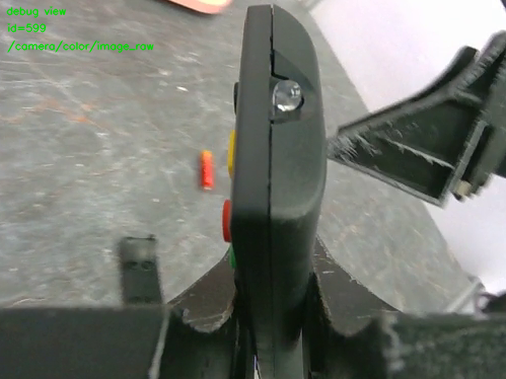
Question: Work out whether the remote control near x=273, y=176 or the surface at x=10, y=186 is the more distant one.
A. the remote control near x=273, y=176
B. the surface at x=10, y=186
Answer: B.

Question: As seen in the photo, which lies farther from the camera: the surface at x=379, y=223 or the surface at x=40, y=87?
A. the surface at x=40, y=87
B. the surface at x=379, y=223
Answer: B.

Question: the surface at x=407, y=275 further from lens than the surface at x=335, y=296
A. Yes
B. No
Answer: A.

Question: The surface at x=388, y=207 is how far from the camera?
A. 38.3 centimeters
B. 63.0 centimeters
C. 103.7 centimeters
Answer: B.

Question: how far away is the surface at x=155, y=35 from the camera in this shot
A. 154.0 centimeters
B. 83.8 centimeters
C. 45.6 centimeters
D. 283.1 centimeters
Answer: C.

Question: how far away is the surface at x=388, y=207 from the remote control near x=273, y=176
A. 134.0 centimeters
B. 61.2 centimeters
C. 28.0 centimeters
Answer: B.

